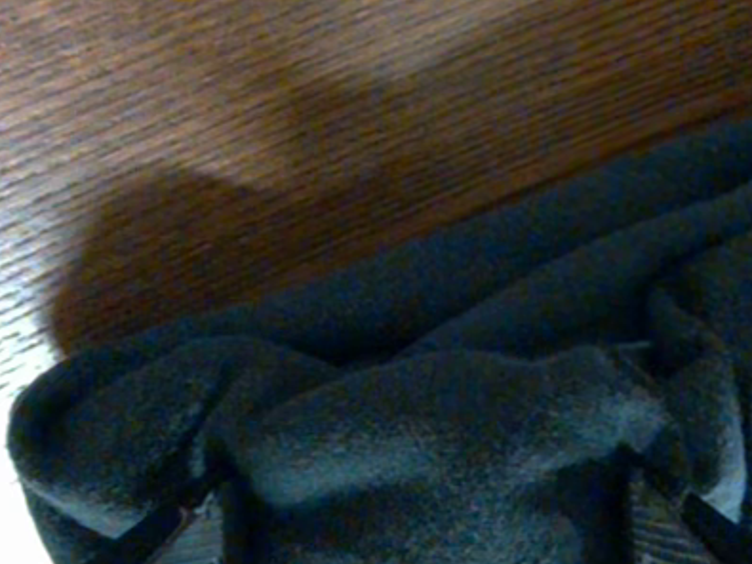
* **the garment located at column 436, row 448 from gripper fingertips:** 0.017m
